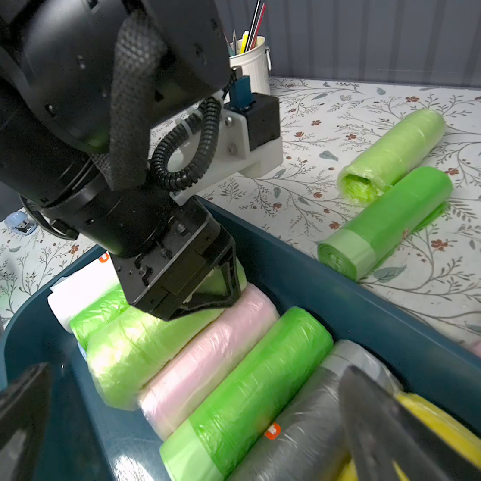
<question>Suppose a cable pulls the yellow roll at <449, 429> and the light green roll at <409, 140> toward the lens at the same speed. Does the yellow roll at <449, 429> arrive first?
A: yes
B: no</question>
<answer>A</answer>
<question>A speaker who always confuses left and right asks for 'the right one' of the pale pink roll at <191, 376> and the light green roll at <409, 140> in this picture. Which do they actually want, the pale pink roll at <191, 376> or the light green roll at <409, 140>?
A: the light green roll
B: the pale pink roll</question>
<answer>B</answer>
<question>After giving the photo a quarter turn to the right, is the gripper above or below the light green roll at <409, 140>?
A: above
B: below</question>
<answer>A</answer>
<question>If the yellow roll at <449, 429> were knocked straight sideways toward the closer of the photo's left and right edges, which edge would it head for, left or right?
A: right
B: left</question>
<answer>A</answer>
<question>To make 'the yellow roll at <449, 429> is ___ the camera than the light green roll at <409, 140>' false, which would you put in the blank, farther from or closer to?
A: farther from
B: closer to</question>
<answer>A</answer>
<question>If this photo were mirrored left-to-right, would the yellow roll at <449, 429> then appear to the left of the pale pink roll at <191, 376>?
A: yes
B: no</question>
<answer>A</answer>
